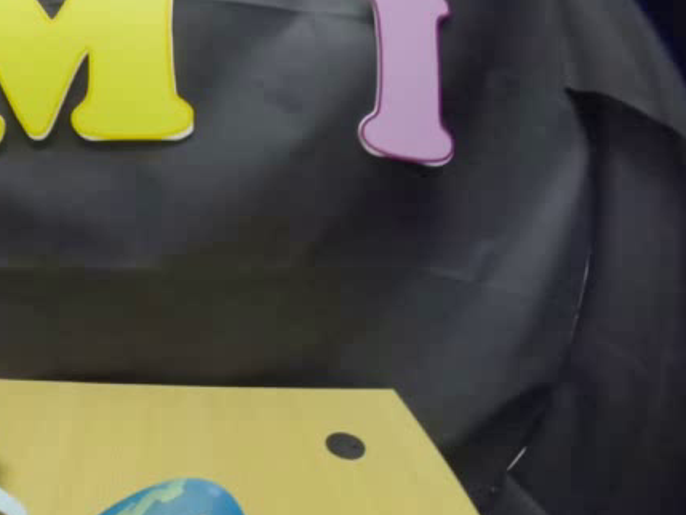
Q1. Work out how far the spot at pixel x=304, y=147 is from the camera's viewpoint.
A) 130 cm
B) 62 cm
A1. B

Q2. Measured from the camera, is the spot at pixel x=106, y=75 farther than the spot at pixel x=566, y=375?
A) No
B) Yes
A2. A

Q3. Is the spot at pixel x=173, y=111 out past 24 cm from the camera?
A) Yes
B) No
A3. A

